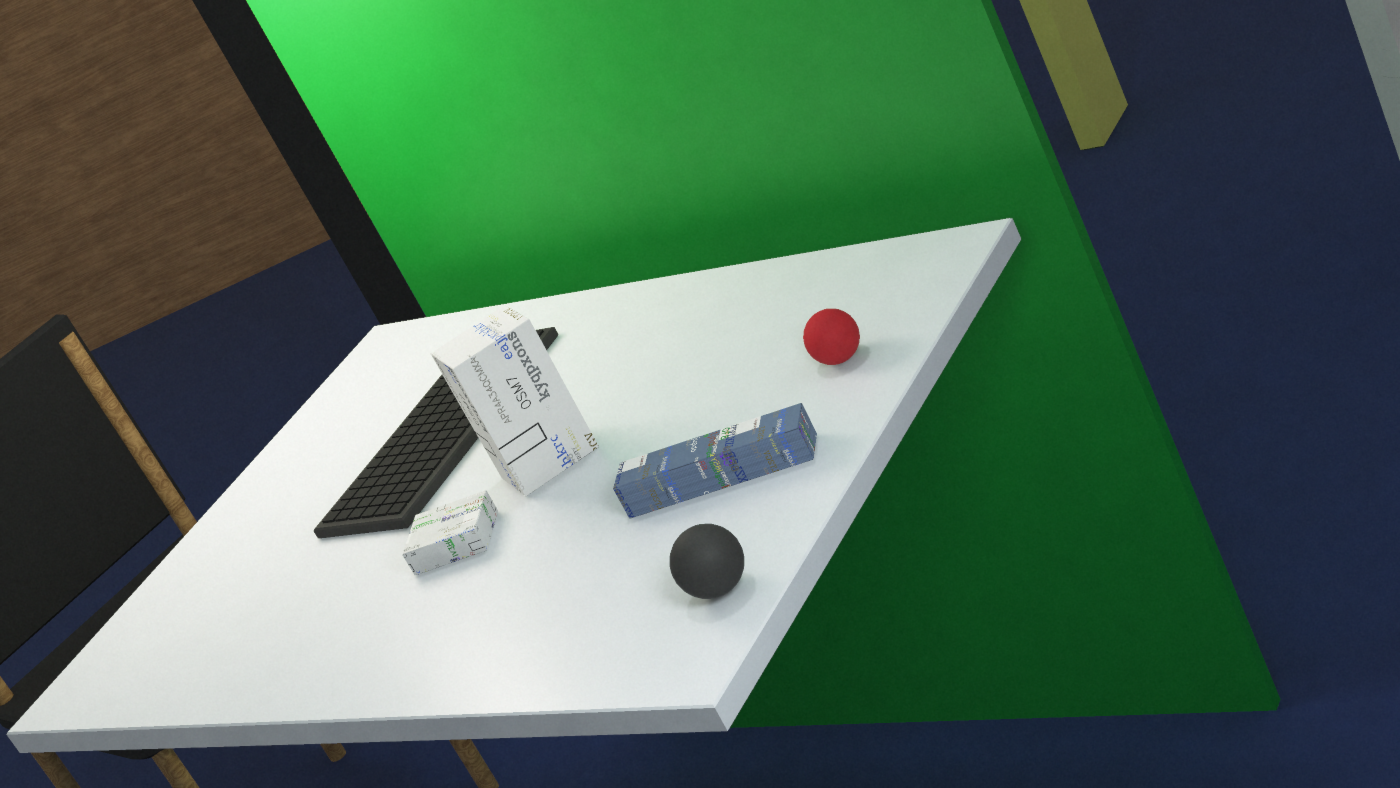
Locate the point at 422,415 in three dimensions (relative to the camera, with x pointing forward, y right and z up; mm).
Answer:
(2675, -314, -24)

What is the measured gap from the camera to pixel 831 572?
307.8 centimetres

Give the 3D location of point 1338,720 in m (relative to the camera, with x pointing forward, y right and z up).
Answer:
(2.825, 0.762, -0.390)

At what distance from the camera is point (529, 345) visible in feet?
7.84

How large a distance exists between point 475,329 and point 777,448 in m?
0.37

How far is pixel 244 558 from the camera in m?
2.60

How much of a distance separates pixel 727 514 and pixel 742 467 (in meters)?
0.05

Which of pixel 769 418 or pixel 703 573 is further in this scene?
pixel 769 418

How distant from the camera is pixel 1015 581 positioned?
2946 millimetres

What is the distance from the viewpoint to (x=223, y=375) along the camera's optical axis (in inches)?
213.21

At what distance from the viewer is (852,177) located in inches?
105.25

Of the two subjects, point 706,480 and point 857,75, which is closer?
point 706,480

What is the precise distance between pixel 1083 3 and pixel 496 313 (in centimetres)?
227.5

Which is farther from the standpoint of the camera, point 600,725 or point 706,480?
point 706,480

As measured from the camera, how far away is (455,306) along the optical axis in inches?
121.25

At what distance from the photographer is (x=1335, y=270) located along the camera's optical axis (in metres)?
3.69

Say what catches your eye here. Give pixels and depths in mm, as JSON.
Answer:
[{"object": "ball", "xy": [831, 336], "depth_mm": 2341}]

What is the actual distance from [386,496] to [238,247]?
347.6 cm
